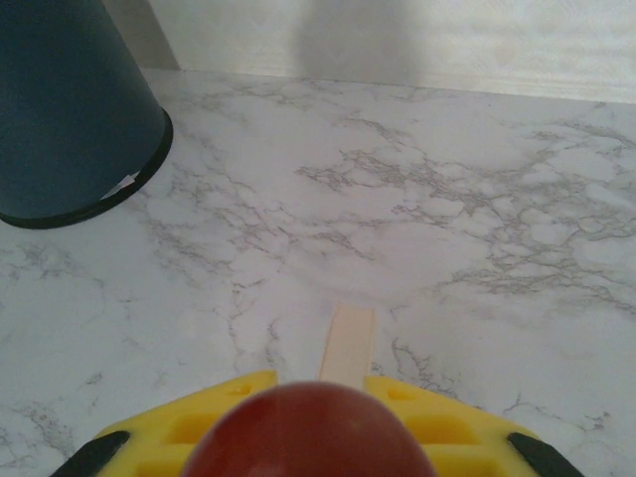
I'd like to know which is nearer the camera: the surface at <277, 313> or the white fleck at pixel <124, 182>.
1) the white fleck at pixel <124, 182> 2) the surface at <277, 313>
2)
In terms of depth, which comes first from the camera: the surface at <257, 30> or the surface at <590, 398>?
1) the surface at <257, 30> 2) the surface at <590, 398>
2)
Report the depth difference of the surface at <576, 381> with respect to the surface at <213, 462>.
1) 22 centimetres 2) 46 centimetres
1)
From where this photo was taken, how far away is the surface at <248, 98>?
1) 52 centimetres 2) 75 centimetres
1)
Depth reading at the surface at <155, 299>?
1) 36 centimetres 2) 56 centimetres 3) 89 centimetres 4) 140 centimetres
1)
